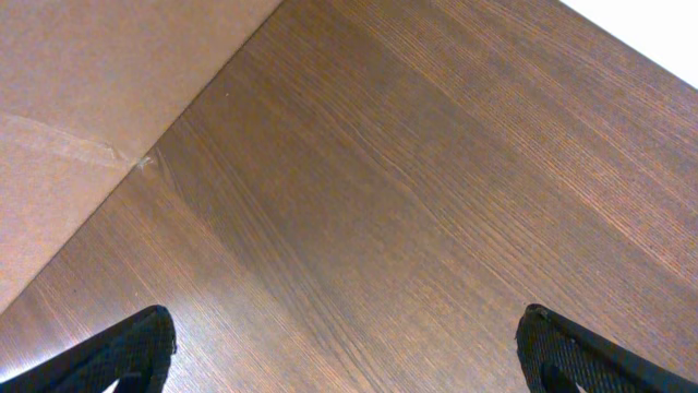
Q: Is the point at [56, 294] in front of the point at [48, 60], as seen from the camera? Yes or no?
A: No
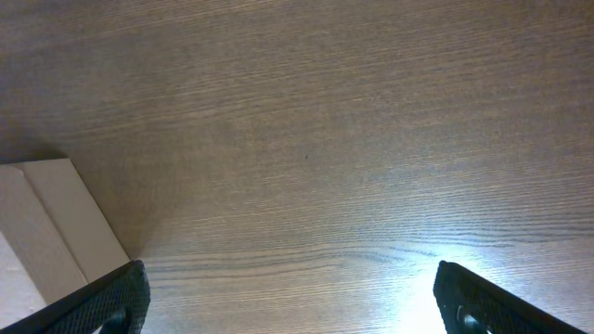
Q: Is the point at [538, 292] in front of the point at [144, 307], as seen from the camera? Yes or no?
A: No
